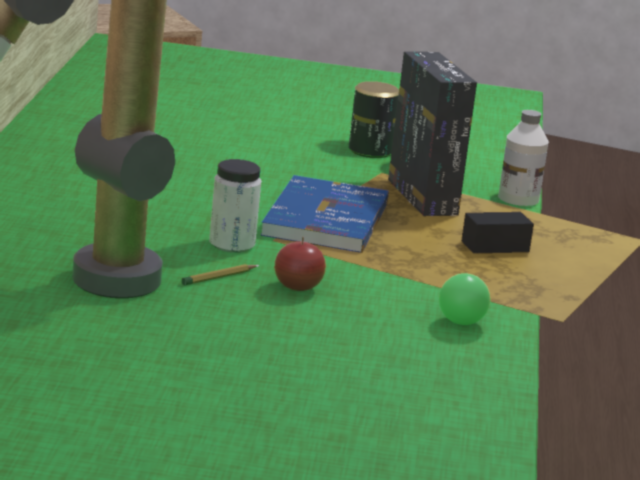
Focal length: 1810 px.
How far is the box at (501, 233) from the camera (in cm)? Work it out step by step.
Physical size ≈ 10.1 cm
Opposite edges: (462, 233), (532, 233)
Apparent size = 532 - 462 = 70 px
Distance from the camera = focal length · physical size / apparent size = 1810 · 10.1 / 70 = 261.2 cm
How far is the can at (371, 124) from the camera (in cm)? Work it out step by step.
Physical size ≈ 12.4 cm
Opposite edges: (368, 157), (377, 82)
Apparent size = √((377 - 368)² + (157 - 82)²) = 76 px
Distance from the camera = focal length · physical size / apparent size = 1810 · 12.4 / 76 = 295.3 cm
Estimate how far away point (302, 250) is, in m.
2.382
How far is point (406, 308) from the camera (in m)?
2.392
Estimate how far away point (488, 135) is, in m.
3.131
